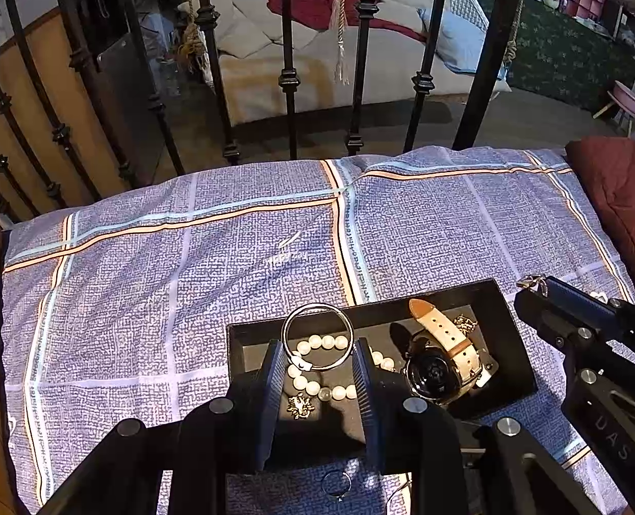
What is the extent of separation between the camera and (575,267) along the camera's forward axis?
0.255m

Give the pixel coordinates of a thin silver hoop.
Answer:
(316, 335)

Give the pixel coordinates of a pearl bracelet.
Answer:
(321, 378)

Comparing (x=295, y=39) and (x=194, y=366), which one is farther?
(x=295, y=39)

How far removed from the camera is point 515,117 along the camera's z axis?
1.403 m

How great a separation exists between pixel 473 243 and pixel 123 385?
332mm

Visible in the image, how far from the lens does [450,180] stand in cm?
32.0

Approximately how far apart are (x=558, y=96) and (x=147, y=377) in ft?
9.149

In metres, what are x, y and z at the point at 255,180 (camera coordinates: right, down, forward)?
(-0.067, -0.084, 0.328)

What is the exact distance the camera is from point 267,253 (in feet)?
0.862

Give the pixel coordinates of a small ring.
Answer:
(337,482)

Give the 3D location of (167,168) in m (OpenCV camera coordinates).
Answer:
(-0.580, -0.345, 1.076)

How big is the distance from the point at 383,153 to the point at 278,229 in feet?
3.271

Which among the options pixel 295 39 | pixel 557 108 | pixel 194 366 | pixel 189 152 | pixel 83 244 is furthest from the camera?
pixel 557 108

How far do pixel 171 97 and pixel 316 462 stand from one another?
1767mm

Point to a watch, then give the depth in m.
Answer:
(436, 367), 0.205 m

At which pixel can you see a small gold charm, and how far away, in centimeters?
[301, 403], 19.6 centimeters

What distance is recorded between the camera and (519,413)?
7.39 inches

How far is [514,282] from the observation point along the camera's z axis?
25.3cm

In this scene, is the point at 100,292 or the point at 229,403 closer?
the point at 229,403

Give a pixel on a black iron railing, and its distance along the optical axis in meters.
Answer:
[289,76], 0.431 meters

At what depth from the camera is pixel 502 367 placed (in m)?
0.205

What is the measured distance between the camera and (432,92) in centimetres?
90.5
